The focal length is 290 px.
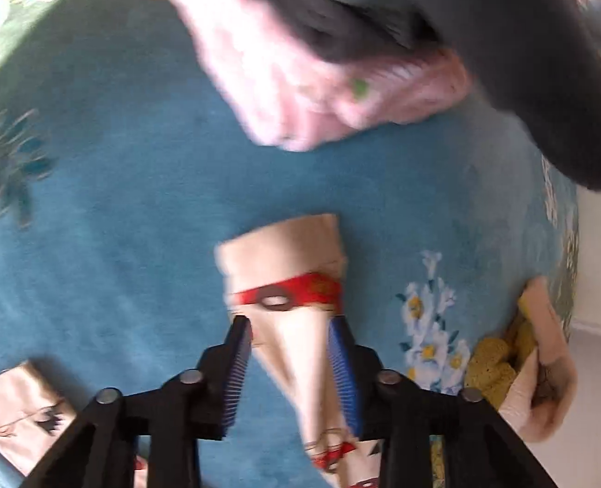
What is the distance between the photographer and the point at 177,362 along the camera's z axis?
0.16 metres

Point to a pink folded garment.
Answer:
(309,90)

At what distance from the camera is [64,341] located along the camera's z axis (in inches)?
4.76

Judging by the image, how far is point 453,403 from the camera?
62 mm

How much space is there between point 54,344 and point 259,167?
0.17m

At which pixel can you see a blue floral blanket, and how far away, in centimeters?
[110, 218], 13.1 centimeters

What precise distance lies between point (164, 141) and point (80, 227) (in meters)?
0.07

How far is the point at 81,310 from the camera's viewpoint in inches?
4.99

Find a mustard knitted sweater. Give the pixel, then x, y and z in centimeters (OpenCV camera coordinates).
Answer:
[488,361], at (27.8, 17.1, 32.3)

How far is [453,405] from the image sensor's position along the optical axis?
0.06m

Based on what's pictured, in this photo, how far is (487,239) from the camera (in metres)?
0.29

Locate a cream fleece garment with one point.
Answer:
[546, 366]

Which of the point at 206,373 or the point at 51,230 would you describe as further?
the point at 51,230

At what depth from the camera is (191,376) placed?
0.07 meters

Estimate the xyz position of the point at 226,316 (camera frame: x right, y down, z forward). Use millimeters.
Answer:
(-46, 46, 169)

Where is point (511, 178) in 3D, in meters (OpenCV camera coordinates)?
(0.317, -0.095, 0.330)

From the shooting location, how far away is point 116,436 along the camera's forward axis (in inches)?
1.84

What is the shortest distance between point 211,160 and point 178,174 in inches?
0.84

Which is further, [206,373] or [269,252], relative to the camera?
[269,252]

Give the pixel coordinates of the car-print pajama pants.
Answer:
(290,278)

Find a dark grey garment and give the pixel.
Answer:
(480, 15)

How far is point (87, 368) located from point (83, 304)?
4.5 cm
